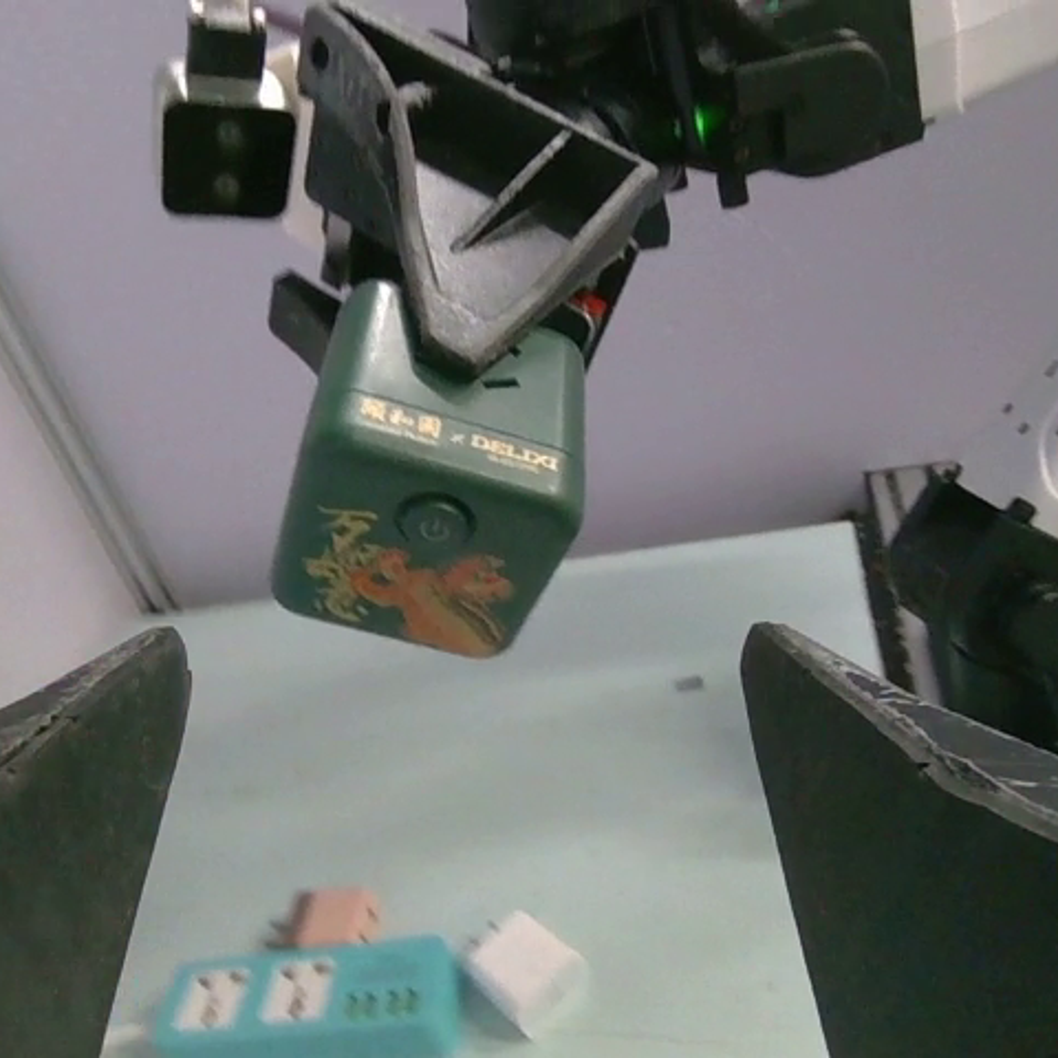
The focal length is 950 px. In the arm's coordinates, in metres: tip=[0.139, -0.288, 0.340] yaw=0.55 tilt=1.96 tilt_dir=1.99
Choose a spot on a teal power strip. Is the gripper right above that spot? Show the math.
Teal power strip: at (360, 1001)
Going straight down, the gripper lands: below the picture
Error right in the picture: about -0.152 m
Error up in the picture: about 0.180 m
Picture right, in the arm's axes = (cos(yaw), sin(yaw)) = (cos(0.55), sin(0.55)) = (0.853, 0.523)
Picture up, in the arm's axes = (-sin(yaw), cos(yaw)) = (-0.523, 0.853)
Move = error right * picture right + error up * picture up = -0.152 * (0.853, 0.523) + 0.180 * (-0.523, 0.853) = (-0.224, 0.074) m
New position = tip + move = (0.139, -0.288) + (-0.224, 0.074) = (-0.085, -0.214) m
Distance to move = sqrt((-0.224)^2 + 0.074^2) = 0.236 m
Lined up (within 0.02 m)? 0.236 >= 0.02, so no
